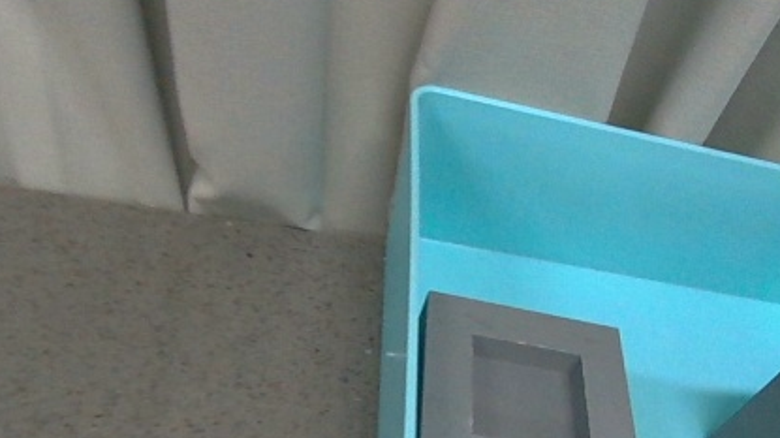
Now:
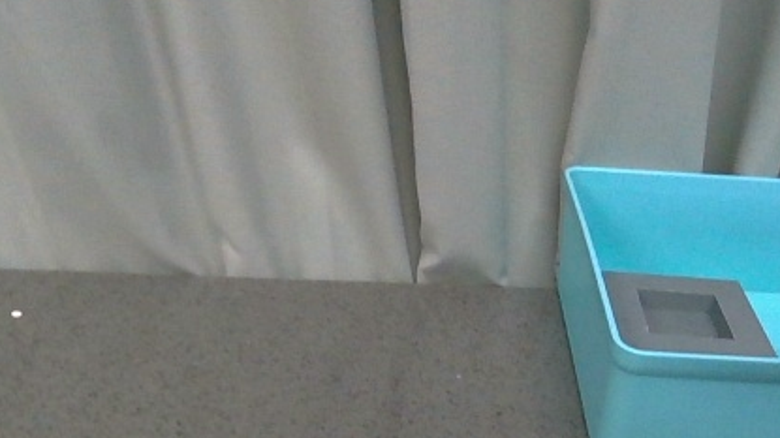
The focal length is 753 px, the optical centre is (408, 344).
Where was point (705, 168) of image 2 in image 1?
[610, 110]
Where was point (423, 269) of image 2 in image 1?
[196, 197]
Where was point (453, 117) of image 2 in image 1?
out of view
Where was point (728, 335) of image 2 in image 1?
out of view
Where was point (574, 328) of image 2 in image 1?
[385, 341]
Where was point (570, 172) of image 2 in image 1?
[420, 93]
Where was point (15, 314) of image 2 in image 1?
out of view
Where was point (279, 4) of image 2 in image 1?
out of view
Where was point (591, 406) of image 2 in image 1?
out of view
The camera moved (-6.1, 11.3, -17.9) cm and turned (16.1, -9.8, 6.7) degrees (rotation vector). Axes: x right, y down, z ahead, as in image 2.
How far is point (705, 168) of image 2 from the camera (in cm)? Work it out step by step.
Match in image 1: (610, 110)
Lens distortion: small
Without the rotation = (610, 110) rotated by (-16.1, 9.8, -6.7) degrees = (725, 292)
Disparity in y = 292 - 168 = 124 px
Pixels from centre = 292 - 344 = -52 px
Depth = (focal length * move down - pixels from centre * move ahead) / disparity = (753 * 11.3 - (-52) * (-17.9)) / 124 = (8508.9 - 930.8) / 124 = 7578.1 / 124 = 61.1 cm
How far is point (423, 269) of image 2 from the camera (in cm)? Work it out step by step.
Match in image 1: (196, 197)
Lens distortion: small
Without the rotation = (196, 197) rotated by (-16.1, 9.8, -6.7) degrees = (329, 429)
Disparity in y = 429 - 269 = 160 px
Pixels from centre = 429 - 344 = 85 px
Depth = (focal length * move down - pixels from centre * move ahead) / disparity = (753 * 11.3 - 85 * (-17.9)) / 160 = (8508.9 - (-1521.5)) / 160 = 10030.4 / 160 = 62.7 cm
